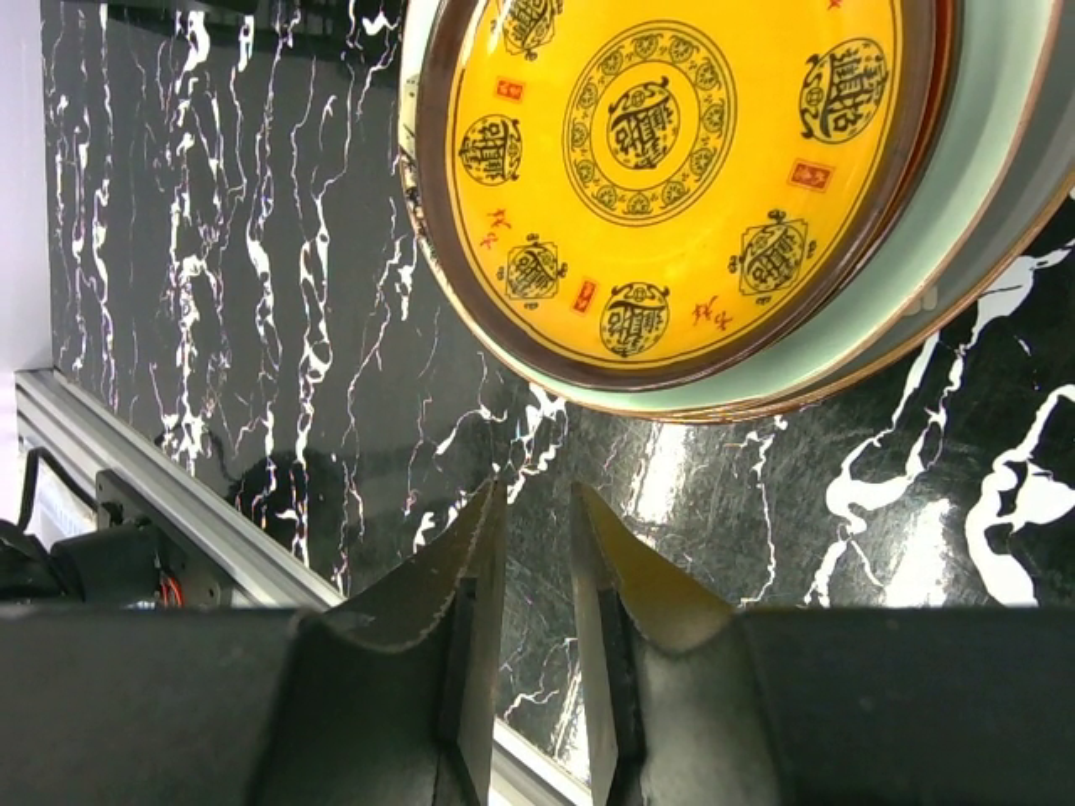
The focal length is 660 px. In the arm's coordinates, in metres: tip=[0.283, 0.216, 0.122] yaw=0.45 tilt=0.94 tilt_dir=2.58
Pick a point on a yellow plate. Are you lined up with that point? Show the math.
Yellow plate: at (650, 188)
Spot straight below the gripper: (721, 432)
Error right in the picture ~ -0.002 m
Error up in the picture ~ 0.076 m
Picture right, in the arm's axes = (cos(yaw), sin(yaw)) = (cos(0.45), sin(0.45)) = (0.900, 0.435)
Picture up, in the arm's axes = (-sin(yaw), cos(yaw)) = (-0.435, 0.900)
Move = error right * picture right + error up * picture up = -0.002 * (0.900, 0.435) + 0.076 * (-0.435, 0.900) = (-0.035, 0.068) m
Goal = tip + move = (0.283, 0.216) + (-0.035, 0.068) = (0.248, 0.284) m
Length of the move = sqrt((-0.035)**2 + 0.068**2) = 0.076 m
Lined up (within 0.02 m)? 0.076 >= 0.02, so no
